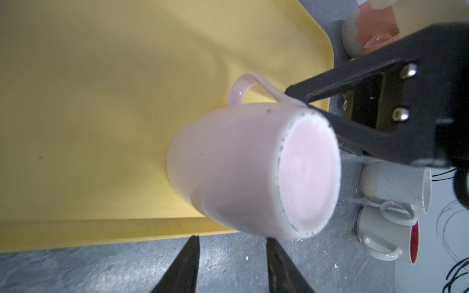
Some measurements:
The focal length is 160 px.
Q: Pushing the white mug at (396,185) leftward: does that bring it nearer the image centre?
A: yes
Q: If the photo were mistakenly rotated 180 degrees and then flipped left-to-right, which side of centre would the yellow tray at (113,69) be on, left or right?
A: left
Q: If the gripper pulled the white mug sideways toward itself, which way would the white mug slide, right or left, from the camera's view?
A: left
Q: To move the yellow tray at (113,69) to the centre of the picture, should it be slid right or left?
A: right
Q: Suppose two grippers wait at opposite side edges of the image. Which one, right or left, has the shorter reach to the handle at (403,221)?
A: right
